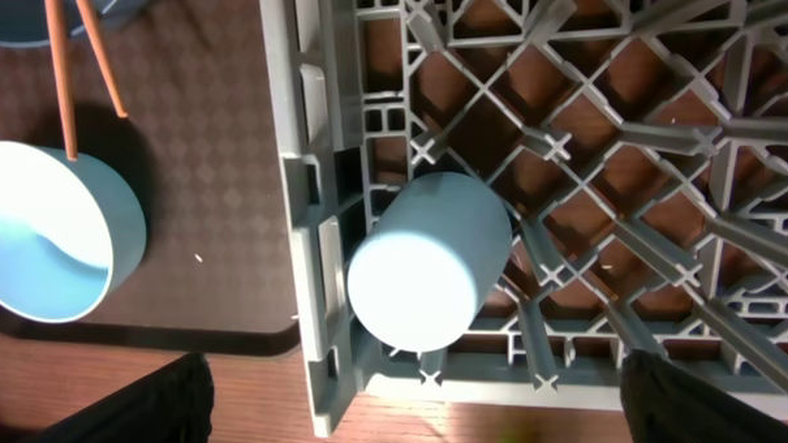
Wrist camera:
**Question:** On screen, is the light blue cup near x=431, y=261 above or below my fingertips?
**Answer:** Above

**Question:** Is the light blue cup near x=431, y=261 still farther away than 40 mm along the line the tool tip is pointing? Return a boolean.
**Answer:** True

